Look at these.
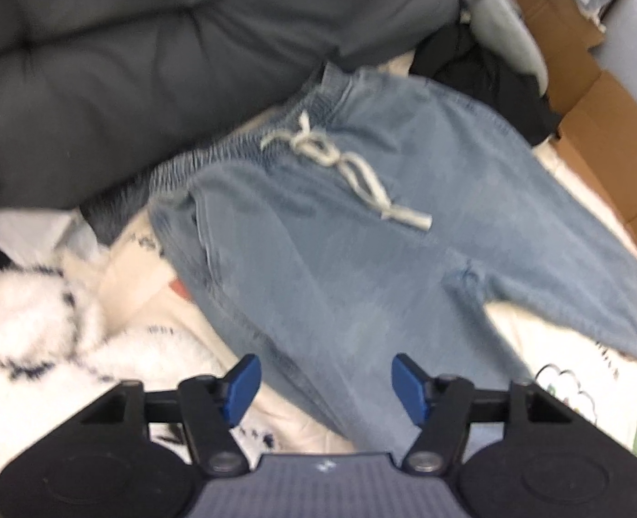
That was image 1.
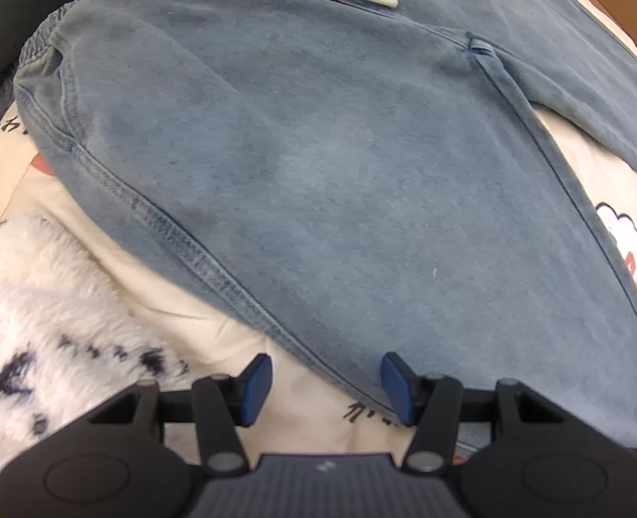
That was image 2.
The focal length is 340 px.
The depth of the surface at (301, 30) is 19 centimetres.
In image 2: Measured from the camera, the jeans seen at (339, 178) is 19 centimetres away.
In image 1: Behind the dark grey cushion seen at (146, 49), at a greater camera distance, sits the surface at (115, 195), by 11 centimetres.
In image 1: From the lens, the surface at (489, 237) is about 39 centimetres away.
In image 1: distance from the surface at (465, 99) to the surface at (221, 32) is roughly 35 centimetres
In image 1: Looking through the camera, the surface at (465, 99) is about 44 centimetres away.
